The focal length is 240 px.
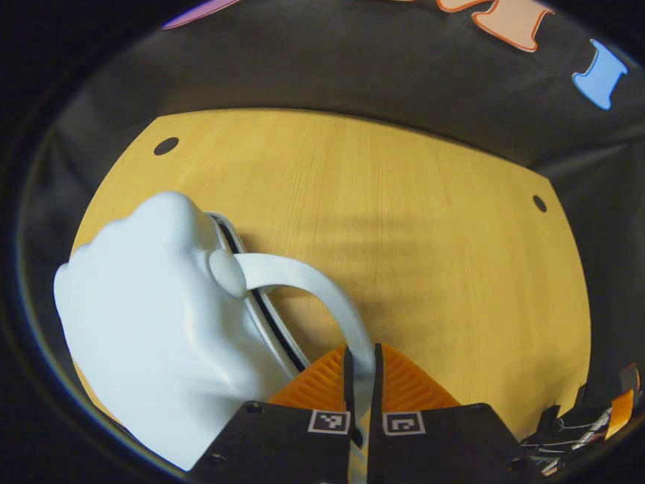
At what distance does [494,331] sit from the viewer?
240mm

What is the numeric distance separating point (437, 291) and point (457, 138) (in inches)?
14.71

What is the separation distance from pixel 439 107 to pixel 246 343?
47.9cm

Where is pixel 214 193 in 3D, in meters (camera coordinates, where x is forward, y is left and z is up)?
(0.308, 0.156, 0.078)

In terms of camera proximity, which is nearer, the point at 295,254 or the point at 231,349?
the point at 231,349

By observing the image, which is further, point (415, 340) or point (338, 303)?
point (415, 340)

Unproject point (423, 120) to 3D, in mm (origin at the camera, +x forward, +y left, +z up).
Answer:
(373, -181, 274)

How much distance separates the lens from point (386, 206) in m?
0.315

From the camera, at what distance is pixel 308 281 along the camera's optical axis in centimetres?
14.6

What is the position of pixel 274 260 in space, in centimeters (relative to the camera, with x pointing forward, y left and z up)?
(15.6, 3.2, -1.4)

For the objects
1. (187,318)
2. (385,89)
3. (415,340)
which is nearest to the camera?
(187,318)

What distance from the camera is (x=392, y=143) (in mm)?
382

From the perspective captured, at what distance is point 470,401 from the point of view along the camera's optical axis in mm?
192

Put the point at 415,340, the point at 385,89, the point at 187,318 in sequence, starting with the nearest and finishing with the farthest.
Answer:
the point at 187,318
the point at 415,340
the point at 385,89

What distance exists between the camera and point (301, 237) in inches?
11.24

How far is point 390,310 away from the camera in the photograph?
250 millimetres

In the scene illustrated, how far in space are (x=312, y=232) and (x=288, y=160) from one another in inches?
5.62

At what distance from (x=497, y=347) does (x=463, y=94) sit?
18.61 inches

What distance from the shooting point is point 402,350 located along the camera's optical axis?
228 millimetres

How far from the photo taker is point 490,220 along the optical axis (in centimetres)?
32.4

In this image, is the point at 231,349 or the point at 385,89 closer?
the point at 231,349

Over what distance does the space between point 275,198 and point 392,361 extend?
0.863 ft

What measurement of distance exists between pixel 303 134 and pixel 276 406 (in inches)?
16.37
